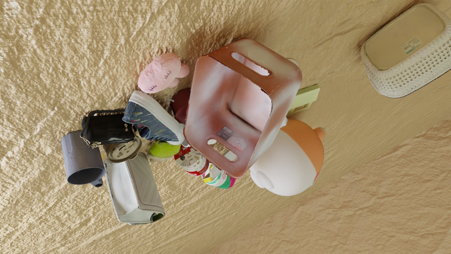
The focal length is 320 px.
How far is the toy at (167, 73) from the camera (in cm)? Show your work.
Edges: (142, 91), (179, 57)
Real size ≈ 10.4 cm
Size in pixels = sqrt((179 - 142)^2 + (91 - 57)^2) = 50 px
Distance from the camera = focal length * real size / size in pixels = 320 * 10.4 / 50 = 66.6 cm
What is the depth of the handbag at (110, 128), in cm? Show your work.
Edges: (79, 135), (135, 135)
Real size ≈ 12.6 cm
Size in pixels = 135 - 79 = 56 px
Distance from the camera = focal length * real size / size in pixels = 320 * 12.6 / 56 = 72.0 cm
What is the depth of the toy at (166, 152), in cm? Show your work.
Edges: (148, 151), (179, 151)
Real size ≈ 9.2 cm
Size in pixels = 179 - 148 = 31 px
Distance from the camera = focal length * real size / size in pixels = 320 * 9.2 / 31 = 95.0 cm
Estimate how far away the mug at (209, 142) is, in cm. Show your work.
Edges: (180, 124), (216, 143)
Real size ≈ 11.8 cm
Size in pixels = sqrt((216 - 180)^2 + (143 - 124)^2) = 41 px
Distance from the camera = focal length * real size / size in pixels = 320 * 11.8 / 41 = 92.1 cm
